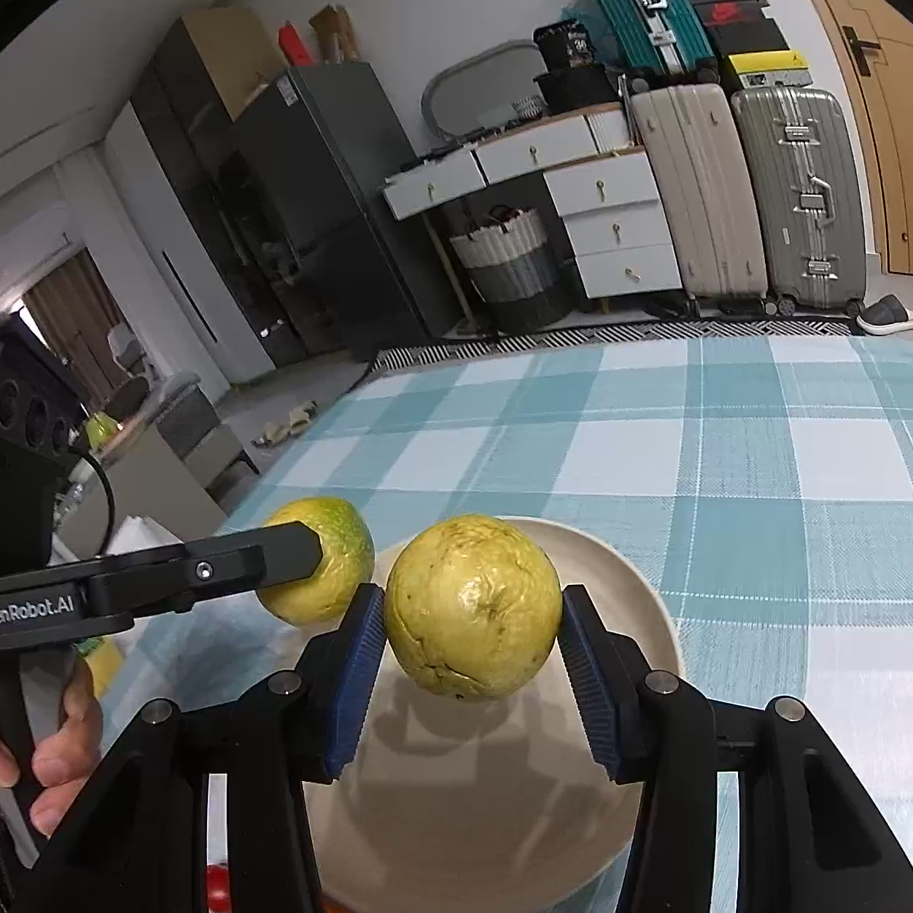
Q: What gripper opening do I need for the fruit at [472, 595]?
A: About 0.047 m.
